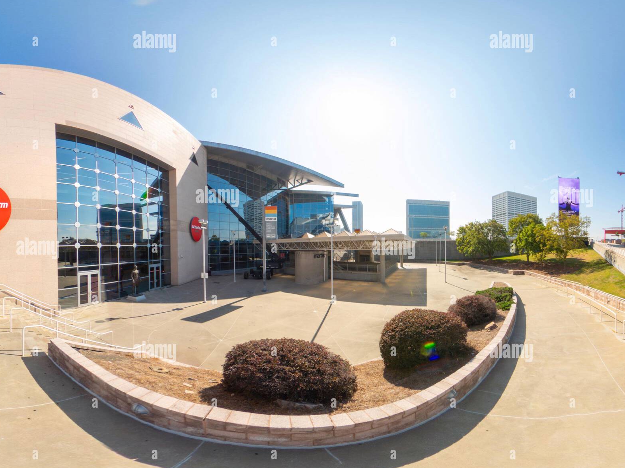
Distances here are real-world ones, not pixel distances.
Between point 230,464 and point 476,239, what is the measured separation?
148 feet

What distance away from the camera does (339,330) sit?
1340cm

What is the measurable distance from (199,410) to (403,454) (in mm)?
3069

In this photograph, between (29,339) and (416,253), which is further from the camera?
(416,253)

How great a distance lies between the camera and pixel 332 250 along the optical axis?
25.0m

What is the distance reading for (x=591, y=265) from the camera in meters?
30.2

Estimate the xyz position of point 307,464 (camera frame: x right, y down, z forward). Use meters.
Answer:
(0.03, 3.08, 4.84)

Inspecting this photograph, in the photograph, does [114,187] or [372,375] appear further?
[114,187]

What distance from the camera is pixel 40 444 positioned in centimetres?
601

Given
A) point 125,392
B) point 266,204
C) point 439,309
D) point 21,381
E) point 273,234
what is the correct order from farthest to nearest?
point 266,204 → point 273,234 → point 439,309 → point 21,381 → point 125,392

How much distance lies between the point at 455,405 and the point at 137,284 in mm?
21301

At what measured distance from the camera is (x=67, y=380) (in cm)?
827

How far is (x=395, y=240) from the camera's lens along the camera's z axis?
80.2ft

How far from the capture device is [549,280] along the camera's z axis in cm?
2461

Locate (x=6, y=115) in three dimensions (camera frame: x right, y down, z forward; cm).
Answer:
(-1240, -495, 1949)

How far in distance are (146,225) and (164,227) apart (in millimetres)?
1691

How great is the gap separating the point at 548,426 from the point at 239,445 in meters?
5.04

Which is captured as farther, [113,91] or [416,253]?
[416,253]

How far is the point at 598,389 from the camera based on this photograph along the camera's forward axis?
646 centimetres

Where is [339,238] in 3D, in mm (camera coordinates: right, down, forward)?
(2569, 424, 26896)

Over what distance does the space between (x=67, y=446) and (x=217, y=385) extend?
8.11ft

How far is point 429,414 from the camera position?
19.4 feet

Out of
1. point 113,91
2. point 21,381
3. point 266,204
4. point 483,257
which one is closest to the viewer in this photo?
point 21,381
